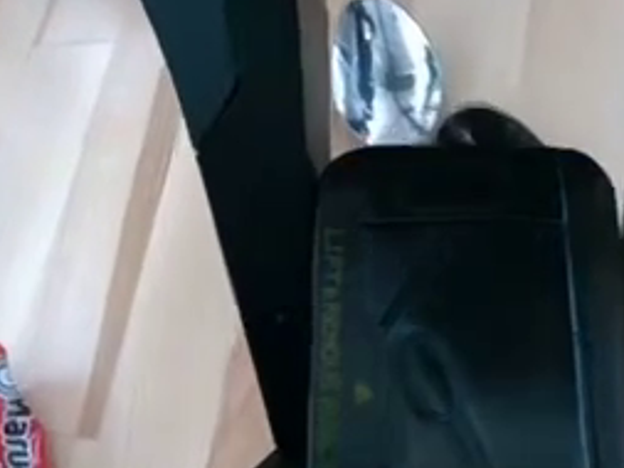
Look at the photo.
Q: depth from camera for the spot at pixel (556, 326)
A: The depth is 7.0 centimetres.
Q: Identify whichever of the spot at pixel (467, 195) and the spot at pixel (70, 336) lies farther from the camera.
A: The spot at pixel (70, 336) is farther.
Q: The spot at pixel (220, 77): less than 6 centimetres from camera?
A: No.
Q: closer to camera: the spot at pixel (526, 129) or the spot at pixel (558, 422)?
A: The spot at pixel (558, 422), it seems.
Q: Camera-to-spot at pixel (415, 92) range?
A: 27.9 centimetres, roughly.
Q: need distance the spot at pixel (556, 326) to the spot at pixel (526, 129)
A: 20.2 centimetres
